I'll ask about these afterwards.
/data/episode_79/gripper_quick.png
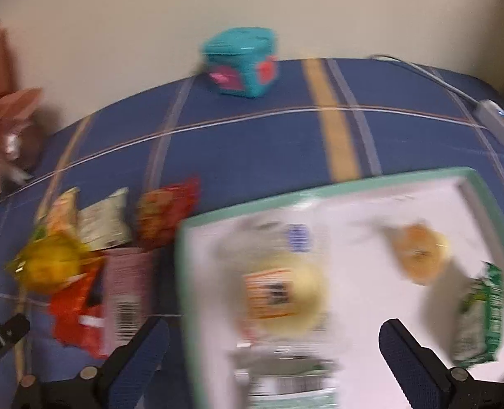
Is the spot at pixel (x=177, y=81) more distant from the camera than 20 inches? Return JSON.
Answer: {"result": false}
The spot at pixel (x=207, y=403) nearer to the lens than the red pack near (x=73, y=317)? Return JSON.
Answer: {"result": true}
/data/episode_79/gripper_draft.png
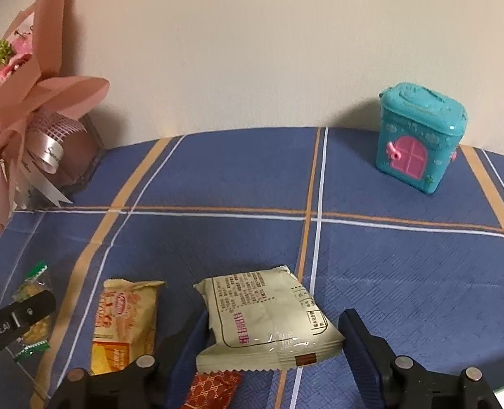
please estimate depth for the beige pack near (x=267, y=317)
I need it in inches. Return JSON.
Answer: {"result_in": 3.9}
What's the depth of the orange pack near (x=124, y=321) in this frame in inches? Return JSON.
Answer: {"result_in": 5.4}
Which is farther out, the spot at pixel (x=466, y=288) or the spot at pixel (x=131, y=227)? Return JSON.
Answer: {"result": "spot at pixel (x=131, y=227)"}
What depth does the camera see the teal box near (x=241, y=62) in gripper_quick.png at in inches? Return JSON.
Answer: {"result_in": 10.9}
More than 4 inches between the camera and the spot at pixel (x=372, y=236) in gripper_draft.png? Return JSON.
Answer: {"result": true}
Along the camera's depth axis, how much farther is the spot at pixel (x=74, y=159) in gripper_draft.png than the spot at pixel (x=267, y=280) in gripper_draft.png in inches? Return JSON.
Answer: {"result_in": 7.7}
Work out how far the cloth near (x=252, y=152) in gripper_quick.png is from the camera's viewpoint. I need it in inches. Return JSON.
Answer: {"result_in": 10.6}
